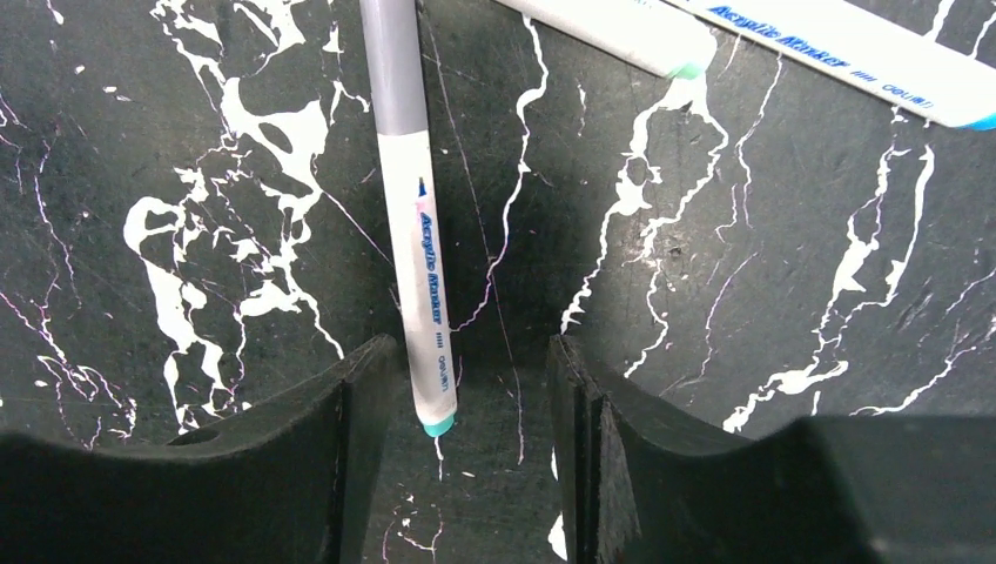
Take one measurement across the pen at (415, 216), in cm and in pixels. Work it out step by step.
Real span ~ 1.2 cm
Edges: (389, 219), (435, 214)
Span in pixels = sqrt((435 - 389)**2 + (219 - 214)**2) = 46 px
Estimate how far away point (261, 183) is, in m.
0.138
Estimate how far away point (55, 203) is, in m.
0.144
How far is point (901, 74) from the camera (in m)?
0.110
